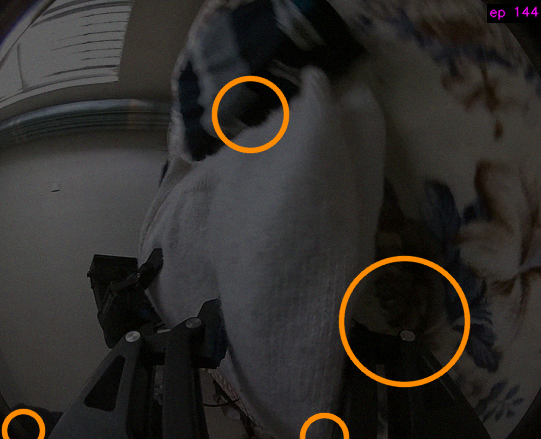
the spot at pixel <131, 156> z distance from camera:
1676 millimetres
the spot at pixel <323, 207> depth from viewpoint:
73 millimetres
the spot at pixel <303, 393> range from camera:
55 millimetres
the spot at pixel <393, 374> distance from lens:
49 millimetres
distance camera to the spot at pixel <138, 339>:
62 millimetres
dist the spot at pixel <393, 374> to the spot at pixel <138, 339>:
95 millimetres
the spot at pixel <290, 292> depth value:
67 millimetres
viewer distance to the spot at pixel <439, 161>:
76 millimetres
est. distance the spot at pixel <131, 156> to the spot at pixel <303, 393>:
2282 millimetres
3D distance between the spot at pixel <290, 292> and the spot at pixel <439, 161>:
98 millimetres
